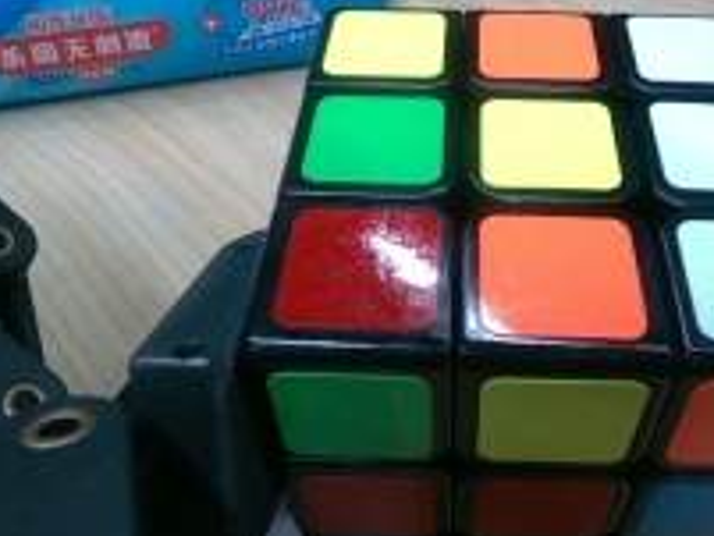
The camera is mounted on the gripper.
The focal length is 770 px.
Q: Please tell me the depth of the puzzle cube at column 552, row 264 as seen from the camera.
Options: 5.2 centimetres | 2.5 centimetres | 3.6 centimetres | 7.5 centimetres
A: 7.5 centimetres
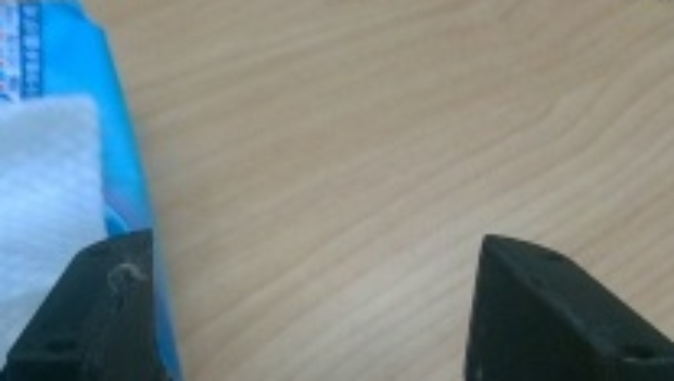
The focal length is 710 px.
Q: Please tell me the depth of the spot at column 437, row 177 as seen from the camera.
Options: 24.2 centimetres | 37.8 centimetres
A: 24.2 centimetres
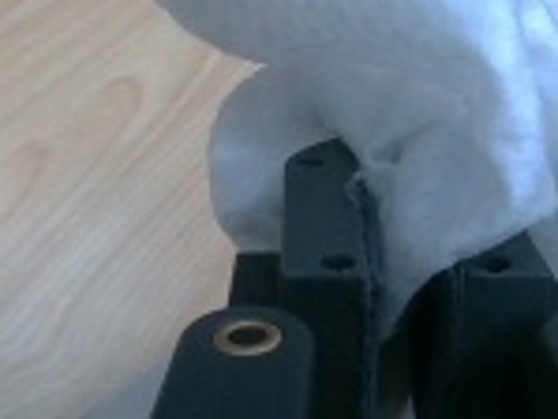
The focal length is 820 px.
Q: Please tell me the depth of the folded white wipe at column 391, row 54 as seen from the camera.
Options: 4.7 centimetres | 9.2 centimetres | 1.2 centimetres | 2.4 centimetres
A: 9.2 centimetres
